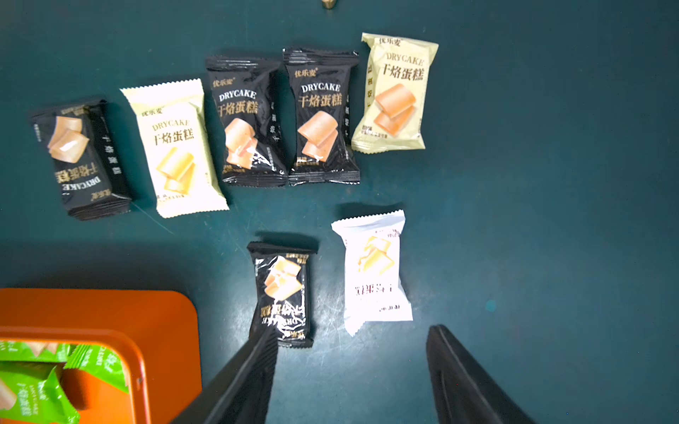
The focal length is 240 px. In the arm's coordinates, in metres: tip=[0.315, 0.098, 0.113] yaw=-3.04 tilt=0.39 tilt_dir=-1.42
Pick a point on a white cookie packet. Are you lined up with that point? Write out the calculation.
White cookie packet: at (376, 301)
Spot straight below the gripper: (344, 269)
Offset right in the picture ~ 0.025 m
Offset up in the picture ~ -0.025 m
Picture right, in the arm's axes = (cos(yaw), sin(yaw)) = (cos(-3.04), sin(-3.04)) = (-0.995, -0.101)
Picture up, in the arm's axes = (-sin(yaw), cos(yaw)) = (0.101, -0.995)
Move = offset right * picture right + offset up * picture up = 0.025 * (-0.995, -0.101) + (-0.025) * (0.101, -0.995) = (-0.027, 0.022) m
Goal = tip + move = (0.315, 0.098) + (-0.027, 0.022) = (0.288, 0.120) m
Distance to move = sqrt((-0.027)**2 + 0.022**2) = 0.035 m
Lined up (within 0.02 m)? 0.035 >= 0.02, so no
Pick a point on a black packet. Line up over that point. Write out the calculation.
Black packet: at (319, 71)
Spot straight below the gripper: (344, 269)
Offset right in the picture ~ -0.019 m
Offset up in the picture ~ 0.138 m
Picture right, in the arm's axes = (cos(yaw), sin(yaw)) = (cos(-3.04), sin(-3.04)) = (-0.995, -0.101)
Picture up, in the arm's axes = (-sin(yaw), cos(yaw)) = (0.101, -0.995)
Move = offset right * picture right + offset up * picture up = -0.019 * (-0.995, -0.101) + 0.138 * (0.101, -0.995) = (0.033, -0.135) m
Goal = tip + move = (0.315, 0.098) + (0.033, -0.135) = (0.348, -0.037) m
Distance to move = sqrt(0.033**2 + (-0.135)**2) = 0.139 m
Already lined up (within 0.02 m)? 0.139 >= 0.02, so no
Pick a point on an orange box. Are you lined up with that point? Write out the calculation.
Orange box: at (145, 324)
Spot straight below the gripper: (344, 269)
Offset right in the picture ~ -0.140 m
Offset up in the picture ~ -0.029 m
Picture right, in the arm's axes = (cos(yaw), sin(yaw)) = (cos(-3.04), sin(-3.04)) = (-0.995, -0.101)
Picture up, in the arm's axes = (-sin(yaw), cos(yaw)) = (0.101, -0.995)
Move = offset right * picture right + offset up * picture up = -0.140 * (-0.995, -0.101) + (-0.029) * (0.101, -0.995) = (0.136, 0.043) m
Goal = tip + move = (0.315, 0.098) + (0.136, 0.043) = (0.451, 0.141) m
Distance to move = sqrt(0.136**2 + 0.043**2) = 0.143 m
Lined up (within 0.02 m)? 0.143 >= 0.02, so no
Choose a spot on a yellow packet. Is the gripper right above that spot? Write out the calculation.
Yellow packet: at (166, 105)
Spot straight below the gripper: (344, 269)
Offset right in the picture ~ -0.135 m
Offset up in the picture ~ 0.117 m
Picture right, in the arm's axes = (cos(yaw), sin(yaw)) = (cos(-3.04), sin(-3.04)) = (-0.995, -0.101)
Picture up, in the arm's axes = (-sin(yaw), cos(yaw)) = (0.101, -0.995)
Move = offset right * picture right + offset up * picture up = -0.135 * (-0.995, -0.101) + 0.117 * (0.101, -0.995) = (0.146, -0.103) m
Goal = tip + move = (0.315, 0.098) + (0.146, -0.103) = (0.461, -0.005) m
Distance to move = sqrt(0.146**2 + (-0.103)**2) = 0.179 m
Lined up (within 0.02 m)? 0.179 >= 0.02, so no
